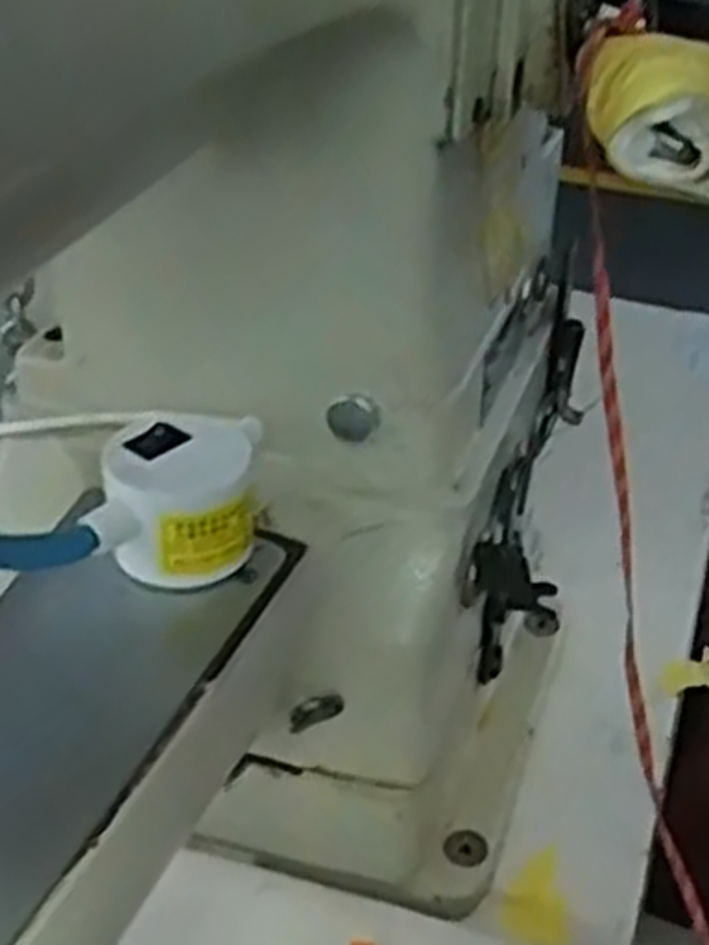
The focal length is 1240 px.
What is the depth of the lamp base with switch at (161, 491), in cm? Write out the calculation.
Opposite edges: (82, 519), (255, 519)
Real size ≈ 4.5 cm
Size in the image = 255 - 82 = 173 px
Depth = focal length · real size / size in the image = 1240 · 4.5 / 173 = 32.3 cm
